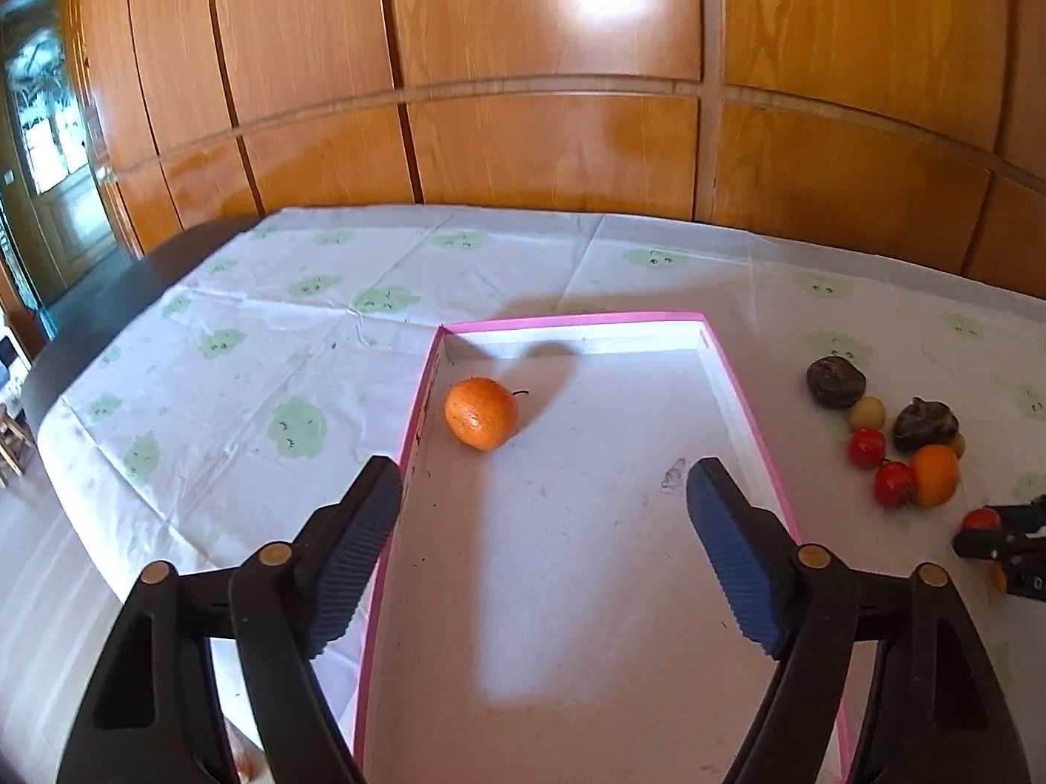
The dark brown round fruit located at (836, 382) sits 263 millimeters from the camera.
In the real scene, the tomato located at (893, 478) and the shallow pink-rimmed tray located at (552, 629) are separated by 206 millimeters, point to point.
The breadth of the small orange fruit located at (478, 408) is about 42 millimeters.
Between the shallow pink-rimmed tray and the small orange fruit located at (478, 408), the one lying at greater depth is the small orange fruit.
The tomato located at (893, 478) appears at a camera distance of 196 millimeters.
